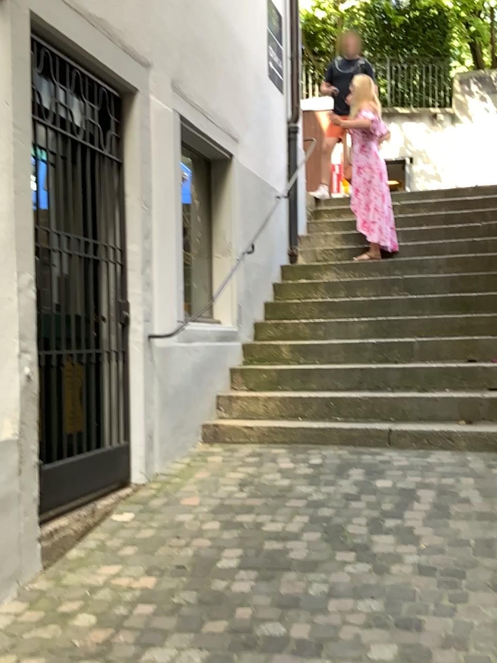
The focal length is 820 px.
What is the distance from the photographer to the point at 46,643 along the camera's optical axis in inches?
111

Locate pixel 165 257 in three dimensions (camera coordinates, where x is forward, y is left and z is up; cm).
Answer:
(486, 48, 43)

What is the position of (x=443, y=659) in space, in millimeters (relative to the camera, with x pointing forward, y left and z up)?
(2475, -598, -1007)

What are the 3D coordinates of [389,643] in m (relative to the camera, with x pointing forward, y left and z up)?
(2.60, -0.45, -1.00)

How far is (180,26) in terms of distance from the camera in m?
5.04

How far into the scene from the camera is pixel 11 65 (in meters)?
3.24

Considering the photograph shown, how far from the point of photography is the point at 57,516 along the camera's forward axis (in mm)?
3712

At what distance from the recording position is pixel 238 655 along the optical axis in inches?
103

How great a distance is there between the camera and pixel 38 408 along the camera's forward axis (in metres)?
3.60

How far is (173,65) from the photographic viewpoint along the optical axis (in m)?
4.92

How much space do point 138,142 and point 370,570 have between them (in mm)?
2599

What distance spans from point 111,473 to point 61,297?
96cm

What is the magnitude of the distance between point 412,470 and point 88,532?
171 cm

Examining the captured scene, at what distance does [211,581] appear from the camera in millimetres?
3172

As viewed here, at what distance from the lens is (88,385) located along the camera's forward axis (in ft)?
13.3
